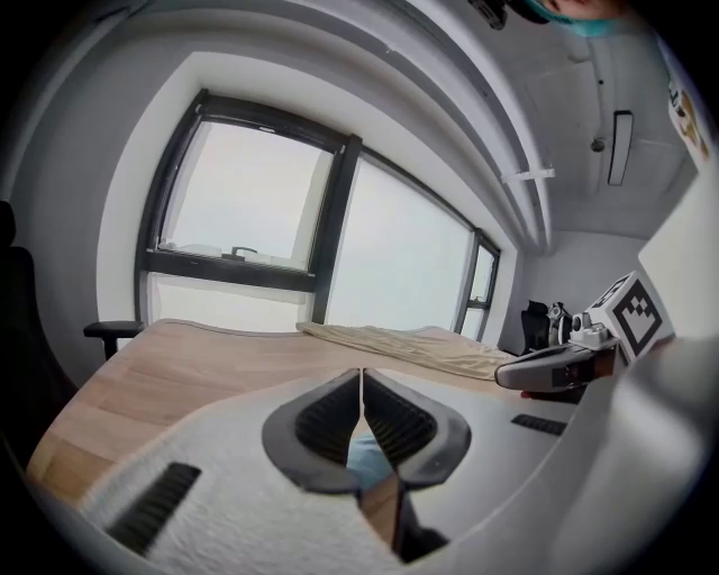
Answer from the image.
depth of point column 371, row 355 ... 20.9 inches
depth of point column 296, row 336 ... 21.9 inches
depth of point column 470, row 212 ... 56.3 inches
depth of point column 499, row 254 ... 86.5 inches
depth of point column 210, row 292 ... 27.1 inches
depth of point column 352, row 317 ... 45.0 inches
